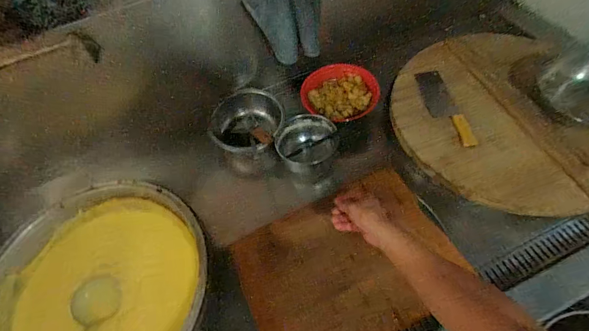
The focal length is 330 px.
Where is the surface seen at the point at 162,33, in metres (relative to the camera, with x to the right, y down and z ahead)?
(-0.324, -0.323, 0.803)

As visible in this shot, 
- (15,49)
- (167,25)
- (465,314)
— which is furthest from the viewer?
(167,25)

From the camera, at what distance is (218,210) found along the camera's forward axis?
2.951 ft

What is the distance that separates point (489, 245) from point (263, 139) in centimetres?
57.9

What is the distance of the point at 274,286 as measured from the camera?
0.68 m

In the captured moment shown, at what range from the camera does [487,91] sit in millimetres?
877

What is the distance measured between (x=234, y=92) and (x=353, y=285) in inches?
22.99

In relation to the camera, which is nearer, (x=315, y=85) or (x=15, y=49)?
(x=15, y=49)

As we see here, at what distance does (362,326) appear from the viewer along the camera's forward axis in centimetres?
64.7

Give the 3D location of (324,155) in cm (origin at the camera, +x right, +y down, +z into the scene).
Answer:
(7.9, -2.6, 85.9)

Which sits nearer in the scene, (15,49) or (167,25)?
(15,49)

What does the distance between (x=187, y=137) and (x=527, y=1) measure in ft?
3.19

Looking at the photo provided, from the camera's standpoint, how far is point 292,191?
862 mm

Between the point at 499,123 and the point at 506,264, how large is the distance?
0.36 metres

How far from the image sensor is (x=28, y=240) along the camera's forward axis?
2.665 feet

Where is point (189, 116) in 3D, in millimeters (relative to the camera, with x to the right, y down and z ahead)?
(-284, -133, 893)

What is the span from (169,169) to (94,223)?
0.765 feet

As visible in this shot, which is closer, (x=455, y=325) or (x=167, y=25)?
(x=455, y=325)

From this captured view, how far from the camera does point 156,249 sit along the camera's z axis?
0.84m

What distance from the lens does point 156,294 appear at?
0.80 metres

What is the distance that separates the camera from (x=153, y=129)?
2.884 feet

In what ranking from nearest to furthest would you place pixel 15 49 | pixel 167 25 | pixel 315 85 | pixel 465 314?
pixel 465 314, pixel 15 49, pixel 167 25, pixel 315 85

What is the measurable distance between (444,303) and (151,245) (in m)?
0.70
